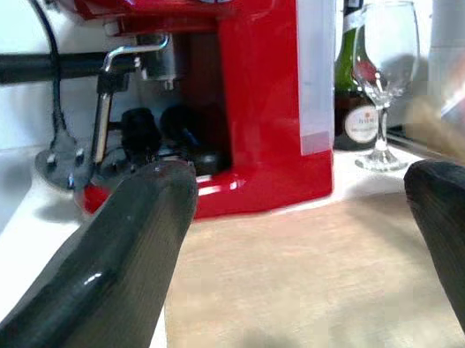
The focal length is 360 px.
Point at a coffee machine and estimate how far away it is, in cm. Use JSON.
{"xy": [225, 7], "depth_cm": 27.9}
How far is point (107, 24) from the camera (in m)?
0.305
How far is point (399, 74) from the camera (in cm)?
42.7
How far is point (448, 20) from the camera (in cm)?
46.1
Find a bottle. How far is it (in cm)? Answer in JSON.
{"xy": [355, 110], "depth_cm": 47.5}
